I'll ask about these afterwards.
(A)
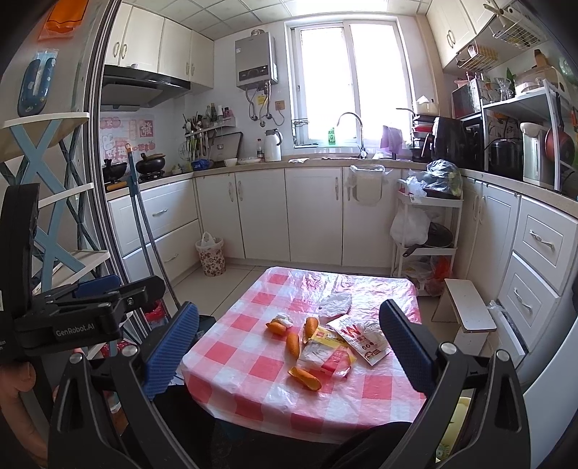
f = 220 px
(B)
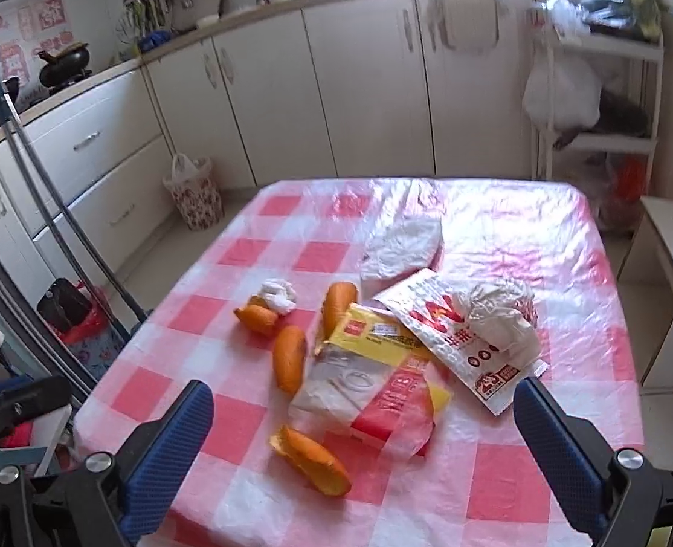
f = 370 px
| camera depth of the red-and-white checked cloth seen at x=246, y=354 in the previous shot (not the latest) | 43.1cm. |
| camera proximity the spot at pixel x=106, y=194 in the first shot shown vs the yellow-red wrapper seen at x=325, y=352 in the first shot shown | The yellow-red wrapper seen at x=325, y=352 in the first shot shown. |
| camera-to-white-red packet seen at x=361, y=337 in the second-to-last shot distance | 44.1cm. |
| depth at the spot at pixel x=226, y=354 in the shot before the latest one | 42.8cm. |
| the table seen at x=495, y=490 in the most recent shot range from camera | 19.4cm. |
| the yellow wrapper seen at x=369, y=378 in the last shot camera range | 27.0cm. |
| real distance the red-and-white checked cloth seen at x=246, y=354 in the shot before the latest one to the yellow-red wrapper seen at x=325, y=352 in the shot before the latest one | 17.0cm. |
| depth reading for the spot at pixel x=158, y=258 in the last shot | 142.1cm. |
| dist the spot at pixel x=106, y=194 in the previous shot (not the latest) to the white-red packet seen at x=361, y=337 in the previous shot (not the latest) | 130.3cm. |
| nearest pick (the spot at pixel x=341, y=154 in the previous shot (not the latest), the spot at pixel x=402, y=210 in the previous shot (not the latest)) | The spot at pixel x=402, y=210 in the previous shot (not the latest). |
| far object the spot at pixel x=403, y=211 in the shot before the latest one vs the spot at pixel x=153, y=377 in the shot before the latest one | The spot at pixel x=403, y=211 in the shot before the latest one. |
